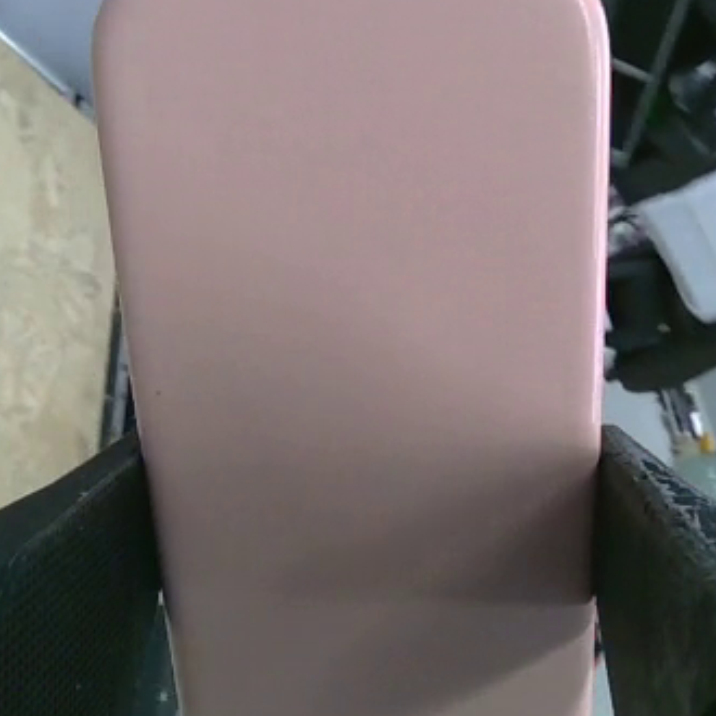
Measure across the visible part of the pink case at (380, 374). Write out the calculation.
Actual size ≈ 6.6 cm
Opposite edges: (133, 374), (599, 374)
Apparent size = 599 - 133 = 466 px
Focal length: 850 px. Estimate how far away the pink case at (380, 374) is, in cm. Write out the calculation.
Depth = focal length × actual size / apparent size = 850 × 6.6 / 466 = 12.0 cm
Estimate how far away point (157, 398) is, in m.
0.12
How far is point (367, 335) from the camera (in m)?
0.12
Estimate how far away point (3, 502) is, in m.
0.48
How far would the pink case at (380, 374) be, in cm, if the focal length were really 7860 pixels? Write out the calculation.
Depth = focal length × actual size / apparent size = 7860 × 6.6 / 466 = 111.3 cm
